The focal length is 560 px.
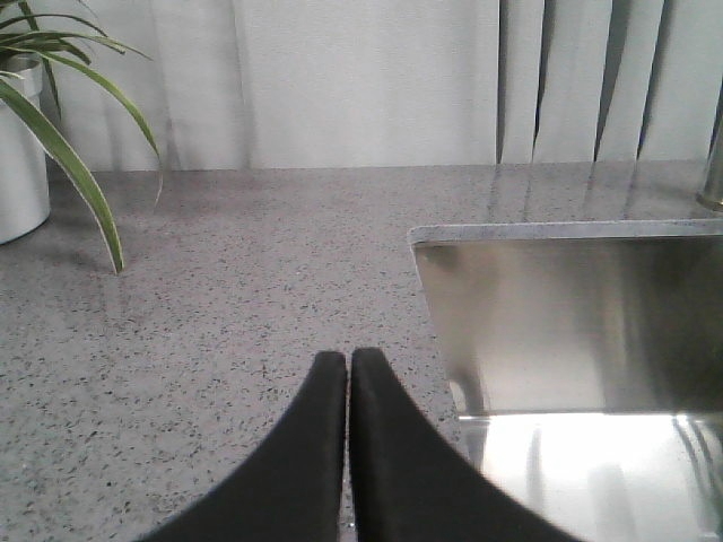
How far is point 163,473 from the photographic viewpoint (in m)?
0.244

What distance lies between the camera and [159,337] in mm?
338

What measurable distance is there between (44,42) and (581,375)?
1.920ft

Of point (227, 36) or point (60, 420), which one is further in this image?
point (227, 36)

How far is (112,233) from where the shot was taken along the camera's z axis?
15.90 inches

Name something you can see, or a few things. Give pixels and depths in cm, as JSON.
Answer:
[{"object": "green plant", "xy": [70, 162], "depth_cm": 39.2}, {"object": "white pot", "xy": [20, 157], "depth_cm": 45.9}, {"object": "counter", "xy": [226, 282], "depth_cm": 40.1}]

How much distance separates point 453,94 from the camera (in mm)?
637

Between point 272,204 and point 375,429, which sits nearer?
point 375,429

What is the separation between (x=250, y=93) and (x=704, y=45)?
49.2 centimetres

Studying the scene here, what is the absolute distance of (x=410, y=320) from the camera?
35.4 centimetres

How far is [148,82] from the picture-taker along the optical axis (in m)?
0.619

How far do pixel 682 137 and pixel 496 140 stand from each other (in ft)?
0.684

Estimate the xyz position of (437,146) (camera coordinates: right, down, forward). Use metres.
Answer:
(0.106, -0.119, 0.657)

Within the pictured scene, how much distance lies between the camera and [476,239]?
1.624 feet

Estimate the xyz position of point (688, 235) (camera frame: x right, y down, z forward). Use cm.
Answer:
(30.0, -1.1, 49.6)

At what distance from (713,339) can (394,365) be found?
0.387 m

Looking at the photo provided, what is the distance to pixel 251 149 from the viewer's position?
0.668 meters

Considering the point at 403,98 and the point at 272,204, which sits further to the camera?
the point at 403,98
